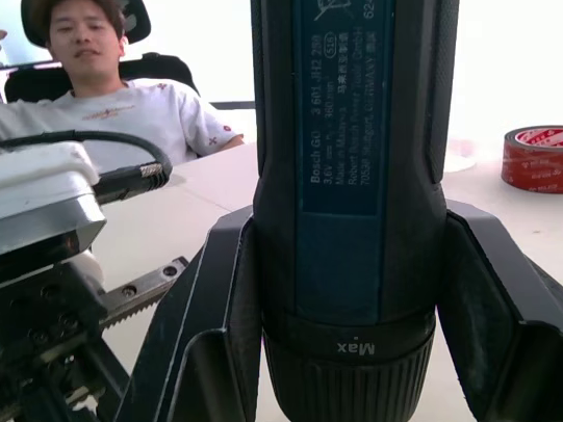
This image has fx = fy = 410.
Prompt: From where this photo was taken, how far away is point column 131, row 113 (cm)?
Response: 95.4cm

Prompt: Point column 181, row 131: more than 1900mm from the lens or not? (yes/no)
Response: No

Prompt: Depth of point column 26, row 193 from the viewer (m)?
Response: 0.117m

